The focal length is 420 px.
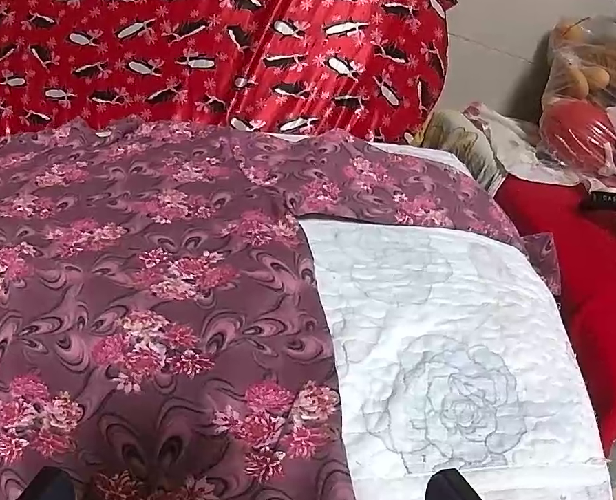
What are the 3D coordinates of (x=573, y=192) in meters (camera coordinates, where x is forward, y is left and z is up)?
(0.618, -0.451, 0.124)

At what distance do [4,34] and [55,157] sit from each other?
0.314m

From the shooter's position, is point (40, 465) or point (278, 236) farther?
point (278, 236)

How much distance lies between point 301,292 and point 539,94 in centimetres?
94.4

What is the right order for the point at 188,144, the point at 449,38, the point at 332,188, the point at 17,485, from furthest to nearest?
1. the point at 449,38
2. the point at 188,144
3. the point at 332,188
4. the point at 17,485

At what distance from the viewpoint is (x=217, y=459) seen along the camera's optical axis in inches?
7.26

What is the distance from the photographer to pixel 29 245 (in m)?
0.283

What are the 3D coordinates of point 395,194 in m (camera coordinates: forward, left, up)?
(0.427, -0.089, 0.059)

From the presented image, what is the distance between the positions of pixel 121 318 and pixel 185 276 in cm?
5.7

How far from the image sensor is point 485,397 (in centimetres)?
25.2

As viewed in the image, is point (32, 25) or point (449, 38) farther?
point (449, 38)

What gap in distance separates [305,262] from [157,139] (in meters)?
0.275

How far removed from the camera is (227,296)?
26.5 cm

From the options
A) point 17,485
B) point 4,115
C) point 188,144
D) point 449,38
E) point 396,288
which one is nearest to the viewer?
point 17,485

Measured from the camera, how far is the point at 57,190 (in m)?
0.360

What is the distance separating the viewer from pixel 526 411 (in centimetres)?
24.9

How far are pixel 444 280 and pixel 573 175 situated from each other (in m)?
0.529

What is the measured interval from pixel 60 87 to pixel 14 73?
0.289 ft

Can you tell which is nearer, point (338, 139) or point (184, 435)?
point (184, 435)

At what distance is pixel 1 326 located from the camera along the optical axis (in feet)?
0.726

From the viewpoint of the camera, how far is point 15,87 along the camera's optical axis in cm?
53.6

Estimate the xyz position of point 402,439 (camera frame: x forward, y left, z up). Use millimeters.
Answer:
(220, -57, -104)

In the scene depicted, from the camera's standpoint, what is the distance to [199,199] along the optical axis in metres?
0.372
